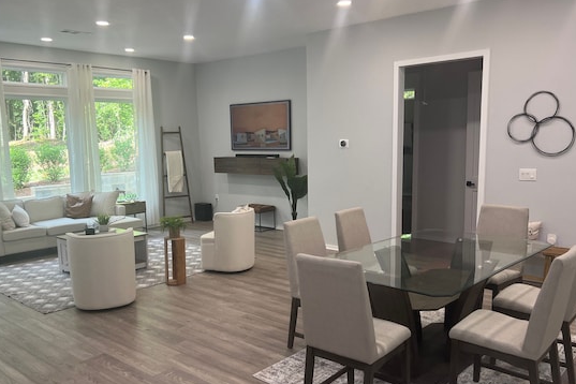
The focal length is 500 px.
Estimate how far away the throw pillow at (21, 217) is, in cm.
644.5
